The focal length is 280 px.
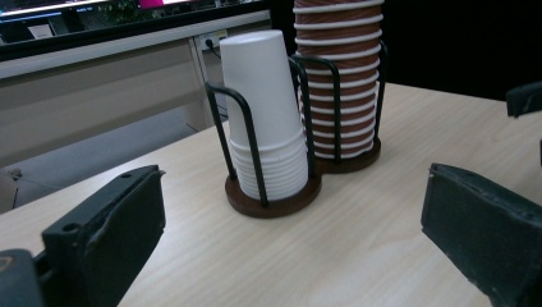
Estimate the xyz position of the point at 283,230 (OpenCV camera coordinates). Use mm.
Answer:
(11, 70, 254)

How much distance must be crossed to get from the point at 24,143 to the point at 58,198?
1.200 m

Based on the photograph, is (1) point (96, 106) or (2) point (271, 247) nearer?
(2) point (271, 247)

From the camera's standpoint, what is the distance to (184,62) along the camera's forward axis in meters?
1.511

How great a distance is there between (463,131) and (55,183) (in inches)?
80.06

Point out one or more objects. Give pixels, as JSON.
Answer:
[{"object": "wire hoops", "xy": [247, 134]}]

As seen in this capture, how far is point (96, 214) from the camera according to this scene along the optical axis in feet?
0.203

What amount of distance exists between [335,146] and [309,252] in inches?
4.82

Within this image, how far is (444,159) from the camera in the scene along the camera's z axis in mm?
314

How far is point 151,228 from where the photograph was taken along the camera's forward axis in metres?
0.082

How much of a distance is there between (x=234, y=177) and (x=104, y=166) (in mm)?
1774

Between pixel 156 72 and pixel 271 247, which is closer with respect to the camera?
pixel 271 247

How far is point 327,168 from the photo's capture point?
31.5 centimetres

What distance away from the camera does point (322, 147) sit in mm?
315

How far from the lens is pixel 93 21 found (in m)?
1.673

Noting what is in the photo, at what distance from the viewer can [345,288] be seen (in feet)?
0.652

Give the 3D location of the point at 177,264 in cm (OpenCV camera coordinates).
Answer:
(-8.1, 9.5, 23.8)
